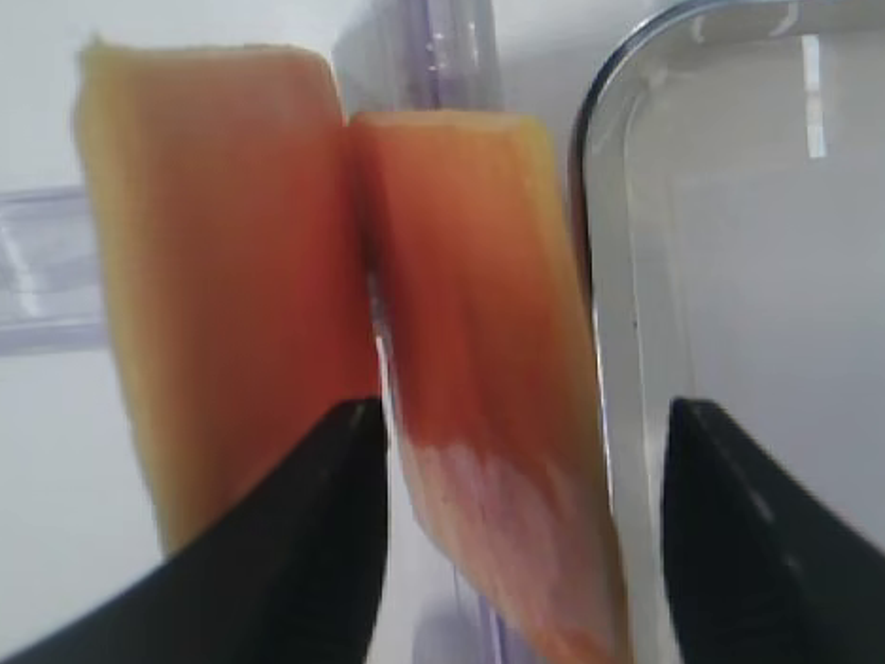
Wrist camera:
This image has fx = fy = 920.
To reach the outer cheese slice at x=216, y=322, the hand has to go left.
